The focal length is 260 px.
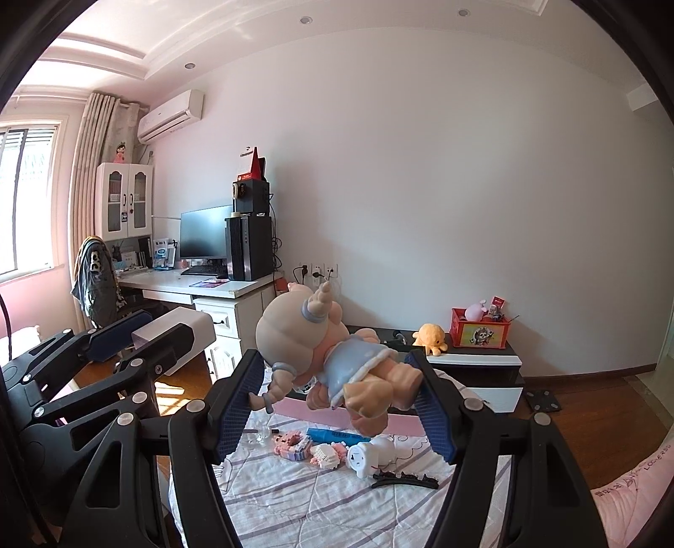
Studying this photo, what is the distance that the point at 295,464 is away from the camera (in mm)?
309

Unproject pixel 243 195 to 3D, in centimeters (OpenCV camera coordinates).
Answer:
(-50.6, -53.5, 136.3)

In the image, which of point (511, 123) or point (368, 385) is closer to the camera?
point (368, 385)

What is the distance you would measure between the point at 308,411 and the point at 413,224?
1274mm

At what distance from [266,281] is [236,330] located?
0.37 meters

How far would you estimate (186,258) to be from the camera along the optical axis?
5.668ft

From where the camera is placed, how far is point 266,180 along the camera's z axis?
1.47m

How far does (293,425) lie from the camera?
15.66 inches

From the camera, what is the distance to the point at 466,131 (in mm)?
1206

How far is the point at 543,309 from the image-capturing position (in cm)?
127.3

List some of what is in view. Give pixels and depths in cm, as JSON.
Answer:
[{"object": "black hair clip", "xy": [404, 481], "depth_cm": 26.6}, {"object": "white plug adapter", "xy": [366, 457], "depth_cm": 28.2}, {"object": "dark low cabinet", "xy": [476, 358], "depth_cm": 115.4}, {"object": "blue dress", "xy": [337, 358], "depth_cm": 9.6}]

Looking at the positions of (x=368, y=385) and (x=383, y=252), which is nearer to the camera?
(x=368, y=385)

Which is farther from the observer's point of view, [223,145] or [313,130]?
[223,145]

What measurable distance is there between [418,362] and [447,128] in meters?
1.65

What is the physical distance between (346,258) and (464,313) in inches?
30.93

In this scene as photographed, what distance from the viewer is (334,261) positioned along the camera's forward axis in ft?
5.22

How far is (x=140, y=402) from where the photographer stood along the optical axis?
0.07 metres

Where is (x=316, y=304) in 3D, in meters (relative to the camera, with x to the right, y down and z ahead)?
(-0.006, 0.006, 0.095)
